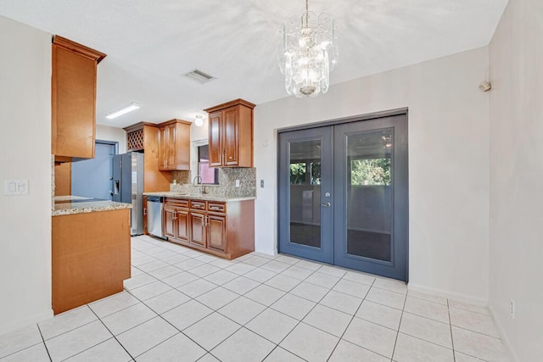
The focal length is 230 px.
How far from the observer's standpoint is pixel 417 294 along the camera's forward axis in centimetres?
242

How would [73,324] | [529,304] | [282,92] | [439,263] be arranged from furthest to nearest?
[282,92], [439,263], [73,324], [529,304]

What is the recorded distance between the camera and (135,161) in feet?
16.2

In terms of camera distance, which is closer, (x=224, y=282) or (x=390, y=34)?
(x=390, y=34)

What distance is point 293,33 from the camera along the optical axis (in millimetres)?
1751

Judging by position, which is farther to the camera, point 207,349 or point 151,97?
point 151,97

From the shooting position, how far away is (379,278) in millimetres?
2820

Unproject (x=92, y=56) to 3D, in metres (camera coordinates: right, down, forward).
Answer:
(-1.76, -1.23, 2.30)

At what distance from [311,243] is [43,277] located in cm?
290

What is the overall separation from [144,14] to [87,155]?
1.41 metres

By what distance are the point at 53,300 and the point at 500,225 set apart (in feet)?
12.5

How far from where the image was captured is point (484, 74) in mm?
2188

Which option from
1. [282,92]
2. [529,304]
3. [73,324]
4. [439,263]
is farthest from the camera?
[282,92]

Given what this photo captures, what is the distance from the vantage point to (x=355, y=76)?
112 inches

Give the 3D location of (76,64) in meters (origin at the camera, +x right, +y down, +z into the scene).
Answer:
(-1.85, -1.11, 2.22)

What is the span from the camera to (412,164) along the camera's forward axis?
8.29ft

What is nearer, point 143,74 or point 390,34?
point 390,34

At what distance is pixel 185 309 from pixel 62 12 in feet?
8.53

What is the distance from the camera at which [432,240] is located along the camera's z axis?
2424 mm

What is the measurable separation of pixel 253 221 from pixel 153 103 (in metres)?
2.55

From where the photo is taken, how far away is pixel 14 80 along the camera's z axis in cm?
183

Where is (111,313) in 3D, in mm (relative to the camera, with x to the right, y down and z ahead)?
(-1412, 1168, 2062)

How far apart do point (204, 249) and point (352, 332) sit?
8.42ft
